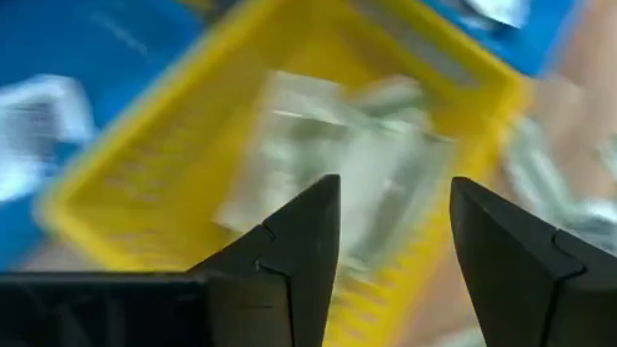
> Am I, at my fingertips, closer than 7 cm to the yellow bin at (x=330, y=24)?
No
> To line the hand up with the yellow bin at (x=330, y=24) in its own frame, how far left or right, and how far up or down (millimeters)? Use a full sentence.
Aligning the claw with the yellow bin at (x=330, y=24) in the tool frame takes 29 mm to the left and 36 mm up.
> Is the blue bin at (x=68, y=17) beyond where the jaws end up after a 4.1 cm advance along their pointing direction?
Yes
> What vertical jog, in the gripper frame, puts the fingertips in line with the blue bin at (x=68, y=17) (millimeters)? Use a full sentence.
The up/down move of the end effector in its own frame that lines it up with the blue bin at (x=68, y=17) is 41 mm up.
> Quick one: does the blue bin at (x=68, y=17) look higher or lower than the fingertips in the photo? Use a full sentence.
In the photo, the blue bin at (x=68, y=17) appears higher than the fingertips.
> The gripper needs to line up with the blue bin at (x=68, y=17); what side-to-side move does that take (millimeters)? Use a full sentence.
The side-to-side move that centers the gripper on the blue bin at (x=68, y=17) is 153 mm to the left.
